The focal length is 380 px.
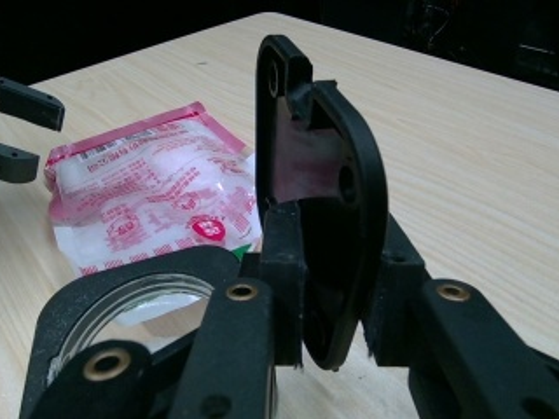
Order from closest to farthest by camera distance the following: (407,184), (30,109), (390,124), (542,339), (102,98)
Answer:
(542,339), (30,109), (407,184), (390,124), (102,98)

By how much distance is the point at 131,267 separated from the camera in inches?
5.80

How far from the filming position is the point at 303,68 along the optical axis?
3.63 inches

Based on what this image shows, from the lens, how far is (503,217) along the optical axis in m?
0.27

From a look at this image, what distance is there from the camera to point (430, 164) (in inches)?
12.57

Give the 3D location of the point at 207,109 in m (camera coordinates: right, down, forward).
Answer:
(-0.077, -0.108, 0.410)

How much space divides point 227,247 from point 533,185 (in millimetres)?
245

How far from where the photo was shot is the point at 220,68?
48.6 centimetres

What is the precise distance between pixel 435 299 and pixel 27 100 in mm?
287

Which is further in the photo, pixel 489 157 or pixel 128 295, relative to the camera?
pixel 489 157

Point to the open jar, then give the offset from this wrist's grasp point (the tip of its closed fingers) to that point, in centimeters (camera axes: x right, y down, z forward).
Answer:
(126,301), offset (-7.1, 2.9, 3.6)

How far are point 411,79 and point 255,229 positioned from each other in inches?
12.45

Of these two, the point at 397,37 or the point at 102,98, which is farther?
the point at 397,37

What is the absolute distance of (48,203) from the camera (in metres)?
0.31

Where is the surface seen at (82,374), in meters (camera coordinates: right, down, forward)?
(-0.029, 0.024, 0.057)

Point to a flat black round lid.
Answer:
[324, 219]

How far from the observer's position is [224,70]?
483 millimetres

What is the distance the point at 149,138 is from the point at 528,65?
204.5 centimetres

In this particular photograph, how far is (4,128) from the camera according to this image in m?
0.40
